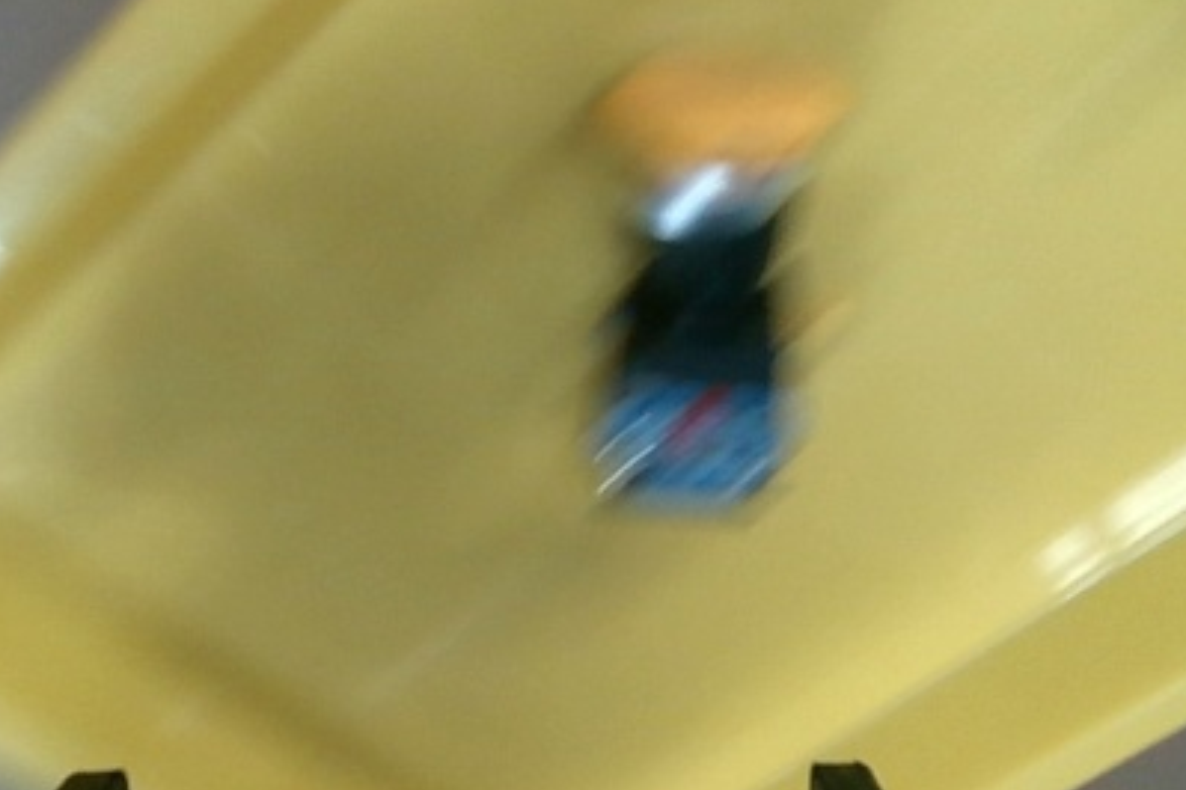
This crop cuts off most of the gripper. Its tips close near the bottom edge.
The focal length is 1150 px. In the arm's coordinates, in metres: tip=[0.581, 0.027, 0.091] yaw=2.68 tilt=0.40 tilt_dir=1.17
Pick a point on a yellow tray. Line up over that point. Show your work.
Yellow tray: pixel (179, 479)
Going straight down, the gripper lands at: (478, 429)
Error right in the image ~ -0.064 m
Error up in the image ~ -0.010 m
Image right, in the arm's axes = (cos(yaw), sin(yaw)) = (cos(2.68), sin(2.68)) = (-0.895, 0.445)
Image up, in the arm's axes = (-sin(yaw), cos(yaw)) = (-0.445, -0.895)
Move = error right * image right + error up * image up = -0.064 * (-0.895, 0.445) + (-0.010) * (-0.445, -0.895) = (0.062, -0.020) m
New position = tip + move = (0.581, 0.027) + (0.062, -0.020) = (0.643, 0.007) m
Length of the move = sqrt(0.062**2 + (-0.020)**2) = 0.065 m
Lined up to begin with (within 0.02 m)? 0.065 >= 0.02, so no
